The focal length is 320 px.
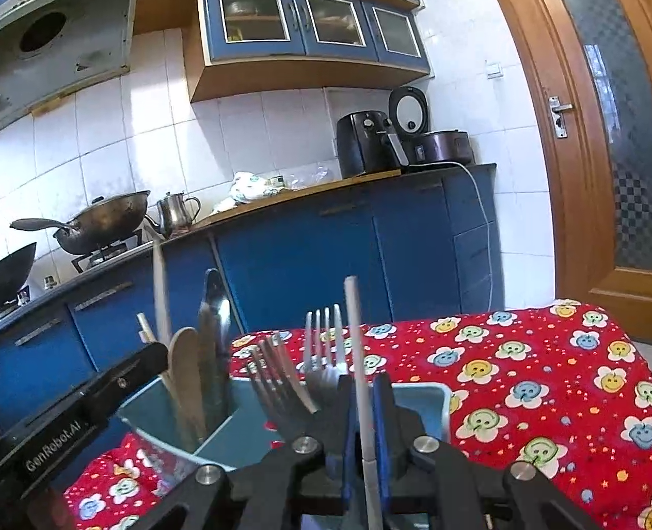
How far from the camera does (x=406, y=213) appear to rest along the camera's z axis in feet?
3.340

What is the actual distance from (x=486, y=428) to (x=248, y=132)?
1316mm

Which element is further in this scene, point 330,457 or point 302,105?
point 302,105

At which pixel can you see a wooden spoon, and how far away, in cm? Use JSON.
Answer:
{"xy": [186, 373], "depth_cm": 16.9}

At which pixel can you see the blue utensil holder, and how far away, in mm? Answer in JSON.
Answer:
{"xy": [426, 400], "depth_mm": 126}

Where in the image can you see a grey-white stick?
(356, 358)

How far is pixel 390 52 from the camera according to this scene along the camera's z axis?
1201 mm

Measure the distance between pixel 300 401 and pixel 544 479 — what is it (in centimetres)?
10.8

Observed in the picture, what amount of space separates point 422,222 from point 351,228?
30.6 cm

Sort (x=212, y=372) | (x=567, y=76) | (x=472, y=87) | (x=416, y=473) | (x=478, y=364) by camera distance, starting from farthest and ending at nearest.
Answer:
1. (x=472, y=87)
2. (x=567, y=76)
3. (x=478, y=364)
4. (x=212, y=372)
5. (x=416, y=473)

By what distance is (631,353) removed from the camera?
0.641 ft

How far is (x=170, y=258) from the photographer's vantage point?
649mm

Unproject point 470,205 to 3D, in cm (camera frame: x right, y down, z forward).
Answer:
(59.2, -26.3, 121.2)

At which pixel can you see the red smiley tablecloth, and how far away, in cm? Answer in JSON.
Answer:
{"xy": [540, 384], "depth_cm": 21.6}

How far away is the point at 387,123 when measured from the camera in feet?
3.875

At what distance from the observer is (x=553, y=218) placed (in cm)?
109.0

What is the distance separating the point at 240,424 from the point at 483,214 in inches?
54.24

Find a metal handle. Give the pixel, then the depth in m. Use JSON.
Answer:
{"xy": [212, 337], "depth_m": 0.174}

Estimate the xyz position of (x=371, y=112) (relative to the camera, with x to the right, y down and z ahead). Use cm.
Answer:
(16.5, -61.7, 115.9)

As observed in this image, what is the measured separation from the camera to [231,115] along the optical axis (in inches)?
46.47

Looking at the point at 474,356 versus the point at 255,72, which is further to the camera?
the point at 255,72

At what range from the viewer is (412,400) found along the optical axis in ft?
0.427
